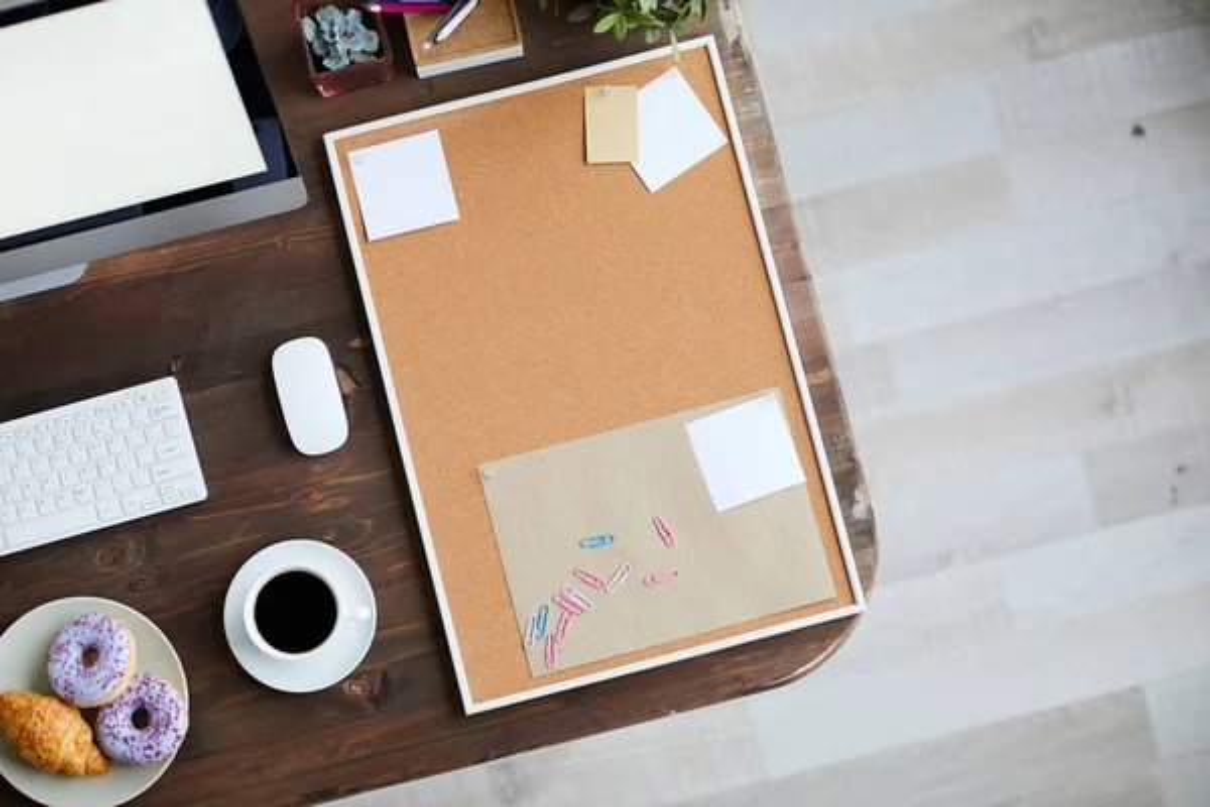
the paper note on cork board near [626, 509] length estimate	0.32 m
depth reading for the white computer mouse	1.76 m
length of the white computer mouse	0.11 m
